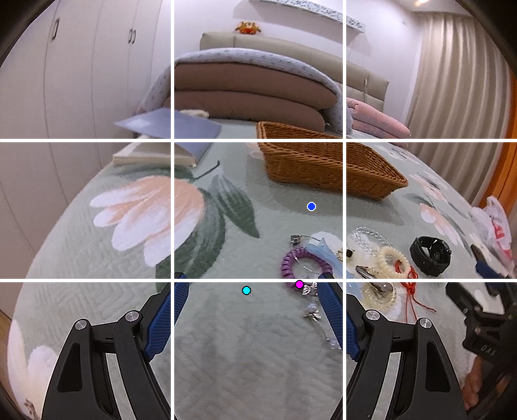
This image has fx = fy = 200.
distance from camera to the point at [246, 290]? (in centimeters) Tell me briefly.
Its depth is about 16.7 cm.
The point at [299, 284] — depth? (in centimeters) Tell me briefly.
Roughly 16.8 cm.
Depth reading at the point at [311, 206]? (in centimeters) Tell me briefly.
Around 28.5 cm.
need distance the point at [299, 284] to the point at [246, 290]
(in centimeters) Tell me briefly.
About 4.7 cm apart.
